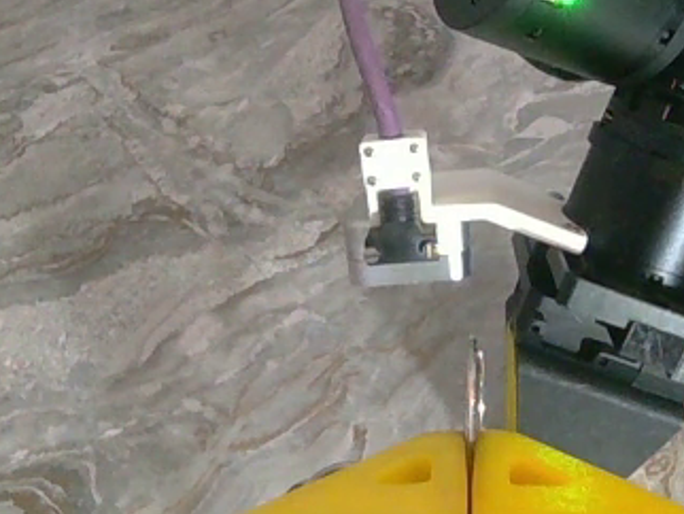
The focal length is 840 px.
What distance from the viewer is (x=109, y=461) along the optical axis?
343 millimetres

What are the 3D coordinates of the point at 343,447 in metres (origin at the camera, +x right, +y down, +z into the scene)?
(0.001, 0.074, 0.341)

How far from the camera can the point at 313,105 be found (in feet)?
1.663

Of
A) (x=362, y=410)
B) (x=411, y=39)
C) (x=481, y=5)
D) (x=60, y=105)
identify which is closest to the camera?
(x=481, y=5)

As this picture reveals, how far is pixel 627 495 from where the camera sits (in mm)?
74

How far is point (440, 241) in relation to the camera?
262 millimetres

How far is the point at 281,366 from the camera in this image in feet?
1.214

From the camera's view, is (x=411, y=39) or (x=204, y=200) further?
(x=411, y=39)

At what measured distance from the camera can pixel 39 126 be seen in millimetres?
501

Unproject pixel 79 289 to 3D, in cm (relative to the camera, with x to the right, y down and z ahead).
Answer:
(-12.0, 1.4, 40.8)

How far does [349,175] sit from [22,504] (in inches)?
8.68

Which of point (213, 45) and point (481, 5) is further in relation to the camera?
point (213, 45)

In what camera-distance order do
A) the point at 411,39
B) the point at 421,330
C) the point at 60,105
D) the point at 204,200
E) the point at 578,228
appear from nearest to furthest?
the point at 578,228 < the point at 421,330 < the point at 204,200 < the point at 60,105 < the point at 411,39

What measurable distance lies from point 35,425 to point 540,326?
21.0 centimetres

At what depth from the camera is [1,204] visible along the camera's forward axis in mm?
453

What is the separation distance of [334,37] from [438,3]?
338 mm

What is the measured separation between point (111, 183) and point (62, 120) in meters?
0.072

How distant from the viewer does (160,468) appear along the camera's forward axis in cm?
34.0

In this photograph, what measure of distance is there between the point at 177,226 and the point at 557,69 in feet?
0.821

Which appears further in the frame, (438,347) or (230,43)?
(230,43)

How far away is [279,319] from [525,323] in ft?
0.489

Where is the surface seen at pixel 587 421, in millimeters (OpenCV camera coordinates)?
(79, 53, 268)

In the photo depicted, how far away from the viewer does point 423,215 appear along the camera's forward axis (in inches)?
10.21
